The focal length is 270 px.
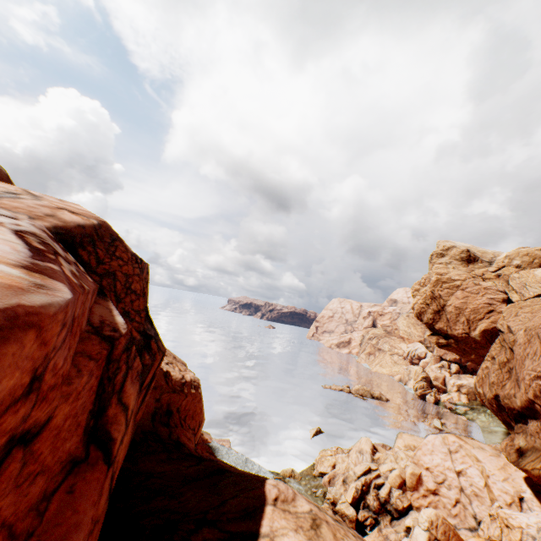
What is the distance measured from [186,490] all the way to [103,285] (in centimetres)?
673

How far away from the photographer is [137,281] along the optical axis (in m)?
9.95

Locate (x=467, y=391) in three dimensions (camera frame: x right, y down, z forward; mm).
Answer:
(54311, 33521, 74750)

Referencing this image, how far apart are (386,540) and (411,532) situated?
278 cm

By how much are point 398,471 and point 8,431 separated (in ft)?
120

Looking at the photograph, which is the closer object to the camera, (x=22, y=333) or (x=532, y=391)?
(x=22, y=333)

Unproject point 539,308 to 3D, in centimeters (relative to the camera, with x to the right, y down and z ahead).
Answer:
(2362, 337, 2373)

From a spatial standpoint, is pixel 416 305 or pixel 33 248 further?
pixel 416 305

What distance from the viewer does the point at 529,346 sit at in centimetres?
2008

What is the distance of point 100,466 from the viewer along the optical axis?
5.75 metres

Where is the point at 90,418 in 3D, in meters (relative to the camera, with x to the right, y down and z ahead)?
(-3.85, 3.15, 5.78)

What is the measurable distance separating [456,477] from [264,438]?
25619mm

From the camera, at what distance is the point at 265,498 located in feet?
27.0

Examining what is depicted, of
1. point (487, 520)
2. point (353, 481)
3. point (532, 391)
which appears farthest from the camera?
point (353, 481)

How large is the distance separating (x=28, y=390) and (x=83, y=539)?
12.6 feet

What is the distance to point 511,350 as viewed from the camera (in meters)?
23.5

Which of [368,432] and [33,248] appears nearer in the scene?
[33,248]

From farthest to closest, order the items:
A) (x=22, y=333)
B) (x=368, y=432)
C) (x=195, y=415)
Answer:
(x=368, y=432) → (x=195, y=415) → (x=22, y=333)

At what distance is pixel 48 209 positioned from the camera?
8359mm

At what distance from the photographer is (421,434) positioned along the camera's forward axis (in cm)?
5369

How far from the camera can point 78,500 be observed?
510cm

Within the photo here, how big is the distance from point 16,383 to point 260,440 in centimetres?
4555

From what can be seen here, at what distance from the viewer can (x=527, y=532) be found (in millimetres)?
19297
